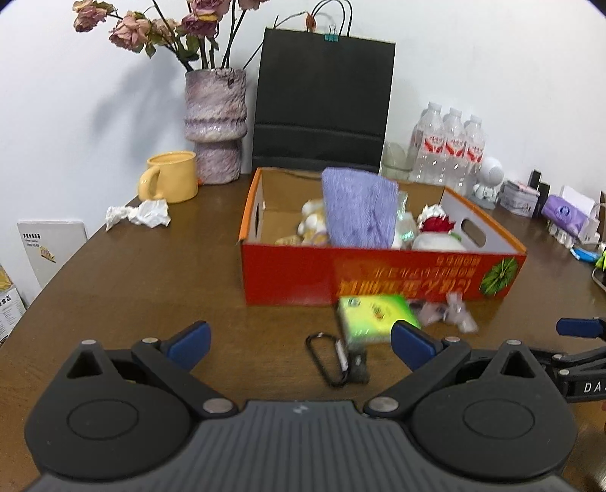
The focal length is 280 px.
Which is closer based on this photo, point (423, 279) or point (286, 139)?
point (423, 279)

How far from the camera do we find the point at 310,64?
443mm

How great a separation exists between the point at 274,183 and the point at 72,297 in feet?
1.08

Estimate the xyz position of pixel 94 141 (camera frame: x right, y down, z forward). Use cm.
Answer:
(-56.8, -30.7, 57.7)

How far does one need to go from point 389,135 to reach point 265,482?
2.304 ft

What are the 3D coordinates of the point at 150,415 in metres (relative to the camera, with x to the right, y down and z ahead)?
(-0.034, 0.036, 0.049)

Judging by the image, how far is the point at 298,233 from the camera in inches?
14.91

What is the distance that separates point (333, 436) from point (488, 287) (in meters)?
0.32

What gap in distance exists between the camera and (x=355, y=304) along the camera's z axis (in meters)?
0.25

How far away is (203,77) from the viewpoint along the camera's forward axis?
42.9cm

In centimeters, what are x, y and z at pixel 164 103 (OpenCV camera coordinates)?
(-32.8, -36.0, 55.5)

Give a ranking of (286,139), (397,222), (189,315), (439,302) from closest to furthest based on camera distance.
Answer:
1. (189,315)
2. (439,302)
3. (397,222)
4. (286,139)

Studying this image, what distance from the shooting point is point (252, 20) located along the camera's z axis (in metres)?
0.46

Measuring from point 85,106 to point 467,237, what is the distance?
36.64 inches

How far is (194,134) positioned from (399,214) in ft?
1.32

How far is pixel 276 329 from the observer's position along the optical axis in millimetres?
247

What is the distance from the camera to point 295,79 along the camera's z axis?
456mm

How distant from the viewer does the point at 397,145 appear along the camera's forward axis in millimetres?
631

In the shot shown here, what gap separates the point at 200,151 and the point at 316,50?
30.3 cm

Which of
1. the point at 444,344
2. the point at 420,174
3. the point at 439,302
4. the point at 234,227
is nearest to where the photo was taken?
the point at 444,344

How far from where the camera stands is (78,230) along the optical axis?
0.71 meters

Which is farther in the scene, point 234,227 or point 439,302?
point 234,227
